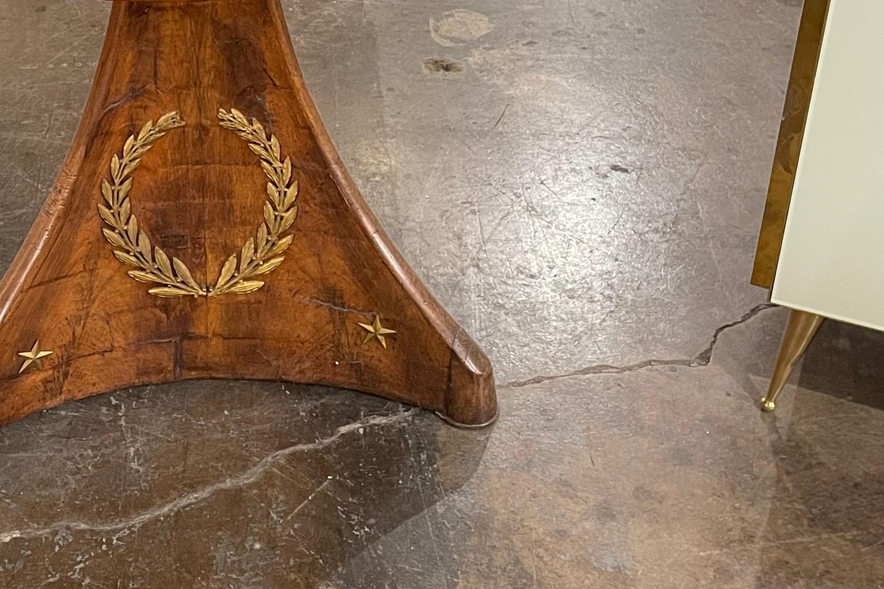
In camera coordinates, the gilded laurel wreath has a depth of 2.11 meters.
The gilded laurel wreath is approximately 0.22 meters in width.
